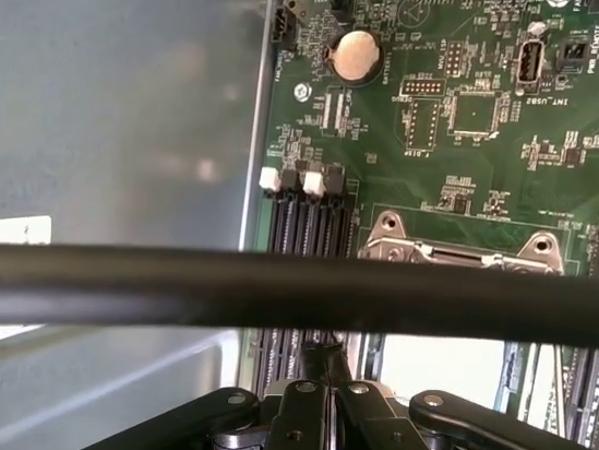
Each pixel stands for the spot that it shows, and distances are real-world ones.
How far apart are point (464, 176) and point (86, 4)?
137 millimetres

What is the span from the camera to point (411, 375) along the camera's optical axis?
168 mm

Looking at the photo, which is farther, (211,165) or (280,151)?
(280,151)

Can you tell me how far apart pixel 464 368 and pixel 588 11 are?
13.2 centimetres

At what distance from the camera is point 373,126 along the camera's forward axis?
180 millimetres

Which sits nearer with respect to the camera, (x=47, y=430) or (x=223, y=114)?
(x=47, y=430)

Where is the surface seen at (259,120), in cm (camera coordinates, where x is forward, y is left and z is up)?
(19.5, 1.8, 4.7)

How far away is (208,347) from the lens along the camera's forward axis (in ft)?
0.636

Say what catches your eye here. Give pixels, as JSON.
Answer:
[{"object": "thick black cable", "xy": [159, 288]}]

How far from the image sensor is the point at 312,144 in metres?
0.191

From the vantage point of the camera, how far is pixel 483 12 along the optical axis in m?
0.161

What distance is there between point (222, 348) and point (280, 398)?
93mm

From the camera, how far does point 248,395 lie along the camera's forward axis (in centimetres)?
10.9

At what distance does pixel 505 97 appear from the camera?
0.521ft

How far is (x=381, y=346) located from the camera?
0.174m

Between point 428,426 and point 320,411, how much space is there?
0.027 m

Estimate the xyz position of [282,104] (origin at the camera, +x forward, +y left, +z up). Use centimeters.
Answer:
(19.6, 0.8, 5.5)

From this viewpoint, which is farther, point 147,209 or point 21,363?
point 147,209
